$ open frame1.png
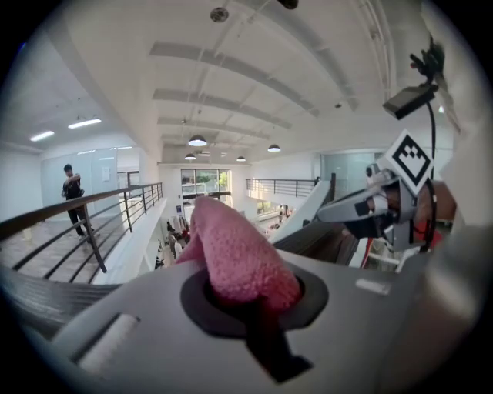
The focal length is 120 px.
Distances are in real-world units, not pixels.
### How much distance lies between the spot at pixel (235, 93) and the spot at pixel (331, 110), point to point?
Measured point to point, the spot at pixel (235, 93) and the spot at pixel (331, 110) are 357 centimeters apart.

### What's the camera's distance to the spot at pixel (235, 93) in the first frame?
The camera sees the spot at pixel (235, 93) in the first frame at a depth of 285 centimeters.

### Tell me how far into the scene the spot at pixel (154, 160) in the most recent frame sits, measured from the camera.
The range from the camera to the spot at pixel (154, 160) in the most recent frame is 454 centimeters.

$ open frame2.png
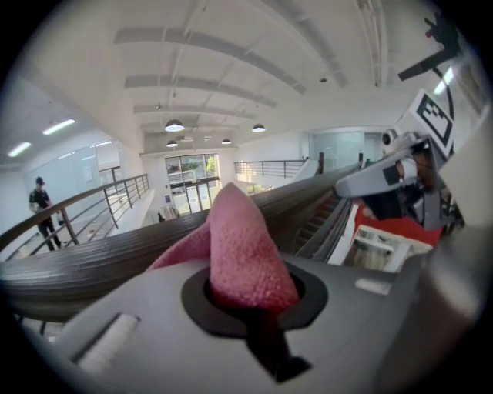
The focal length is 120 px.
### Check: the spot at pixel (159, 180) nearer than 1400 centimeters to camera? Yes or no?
Yes.

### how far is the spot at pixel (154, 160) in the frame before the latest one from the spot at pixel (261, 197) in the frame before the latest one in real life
The distance separating the spot at pixel (261, 197) in the frame before the latest one and the spot at pixel (154, 160) in the frame before the latest one is roughly 634 centimeters.

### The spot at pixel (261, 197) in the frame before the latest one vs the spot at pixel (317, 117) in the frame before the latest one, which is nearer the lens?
Between the spot at pixel (261, 197) in the frame before the latest one and the spot at pixel (317, 117) in the frame before the latest one, the lens is nearest to the spot at pixel (317, 117) in the frame before the latest one.

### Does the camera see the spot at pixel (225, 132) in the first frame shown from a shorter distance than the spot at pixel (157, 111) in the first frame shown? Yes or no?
No.

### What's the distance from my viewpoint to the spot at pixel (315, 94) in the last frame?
The camera is separated from the spot at pixel (315, 94) in the last frame by 308 centimeters.

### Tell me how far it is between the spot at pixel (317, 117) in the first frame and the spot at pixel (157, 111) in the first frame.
Measured in 3D, the distance from the spot at pixel (317, 117) in the first frame to the spot at pixel (157, 111) in the first frame is 603 centimeters.

